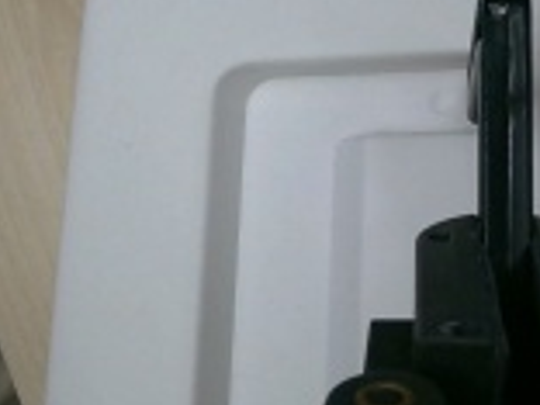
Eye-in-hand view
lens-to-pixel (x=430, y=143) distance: 137 millimetres.
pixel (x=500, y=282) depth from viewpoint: 90 millimetres.
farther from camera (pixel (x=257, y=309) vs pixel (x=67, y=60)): Pixel (x=67, y=60).
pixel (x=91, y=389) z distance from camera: 147 millimetres.
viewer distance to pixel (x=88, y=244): 157 millimetres.
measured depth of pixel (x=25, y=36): 331 millimetres.
